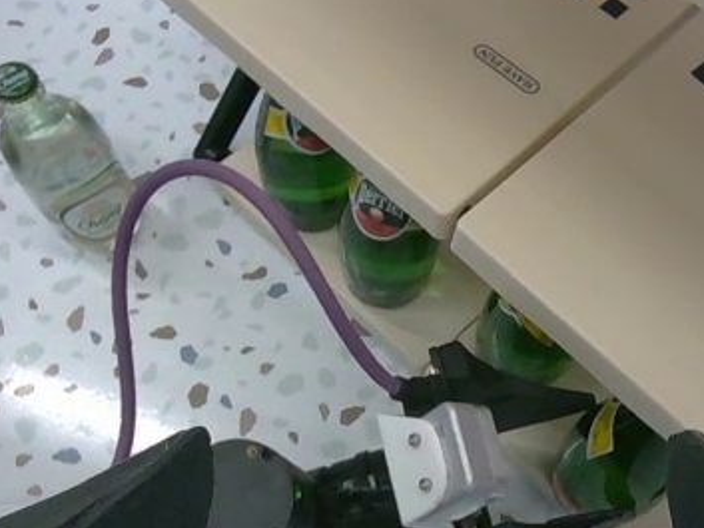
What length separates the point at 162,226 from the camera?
0.64m

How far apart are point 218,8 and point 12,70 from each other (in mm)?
147

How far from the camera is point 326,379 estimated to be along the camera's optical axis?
0.58 m

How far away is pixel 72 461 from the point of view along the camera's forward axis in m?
0.56

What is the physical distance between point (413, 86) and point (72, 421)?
34.7cm

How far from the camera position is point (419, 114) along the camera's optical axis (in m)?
0.40

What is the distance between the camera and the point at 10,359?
595 millimetres

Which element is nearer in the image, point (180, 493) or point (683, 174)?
point (180, 493)

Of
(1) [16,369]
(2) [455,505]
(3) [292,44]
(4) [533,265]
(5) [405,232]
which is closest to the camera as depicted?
(2) [455,505]

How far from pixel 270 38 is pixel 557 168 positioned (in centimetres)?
15.9

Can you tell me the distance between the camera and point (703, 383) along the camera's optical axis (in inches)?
12.81

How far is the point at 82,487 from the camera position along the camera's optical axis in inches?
4.46

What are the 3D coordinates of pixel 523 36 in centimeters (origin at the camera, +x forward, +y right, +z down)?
(42.0, 9.1, -11.9)

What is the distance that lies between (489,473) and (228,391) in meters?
0.30

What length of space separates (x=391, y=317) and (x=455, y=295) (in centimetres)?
5.0

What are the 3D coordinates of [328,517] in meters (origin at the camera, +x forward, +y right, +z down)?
(0.380, -0.012, 0.125)

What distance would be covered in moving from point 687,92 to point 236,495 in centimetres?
30.0

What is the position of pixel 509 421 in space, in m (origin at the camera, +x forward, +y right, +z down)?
(0.439, 0.091, 0.091)

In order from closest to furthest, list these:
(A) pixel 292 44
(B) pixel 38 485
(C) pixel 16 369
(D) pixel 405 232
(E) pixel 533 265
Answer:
(E) pixel 533 265 → (A) pixel 292 44 → (D) pixel 405 232 → (B) pixel 38 485 → (C) pixel 16 369

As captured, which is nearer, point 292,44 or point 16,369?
point 292,44

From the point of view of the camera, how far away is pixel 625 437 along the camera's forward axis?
0.41 meters

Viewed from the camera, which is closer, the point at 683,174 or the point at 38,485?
the point at 683,174

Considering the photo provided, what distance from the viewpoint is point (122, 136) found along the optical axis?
2.242 ft
